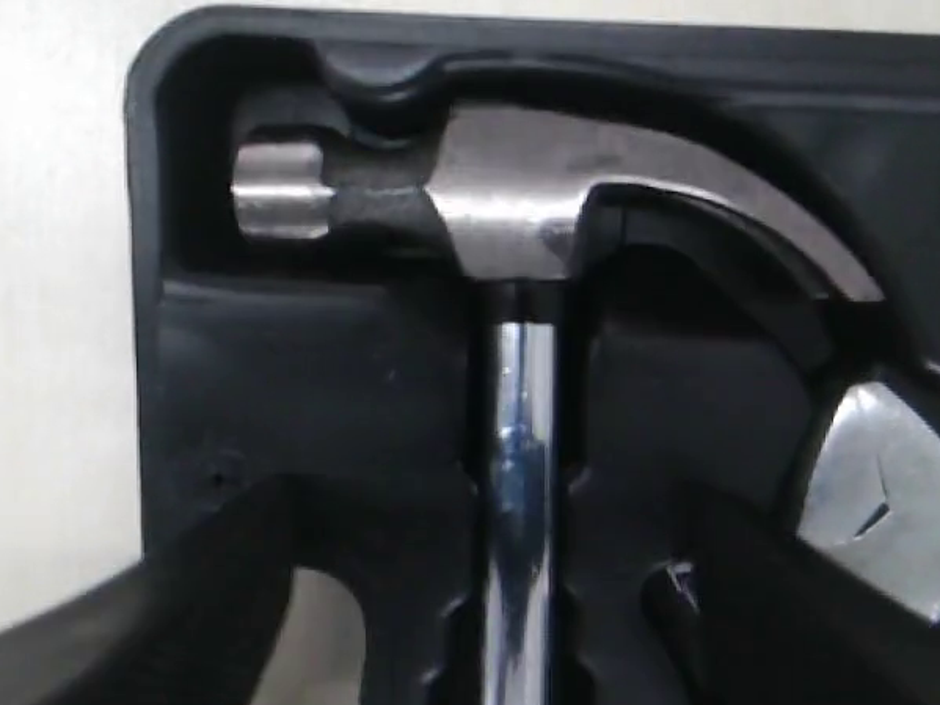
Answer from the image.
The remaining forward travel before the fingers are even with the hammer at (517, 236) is 1.2 centimetres.
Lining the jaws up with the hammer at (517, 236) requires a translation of 0.5 centimetres to the right and 4.9 centimetres up.
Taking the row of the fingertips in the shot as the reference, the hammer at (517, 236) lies above it.
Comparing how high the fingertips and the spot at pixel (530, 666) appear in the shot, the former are higher.
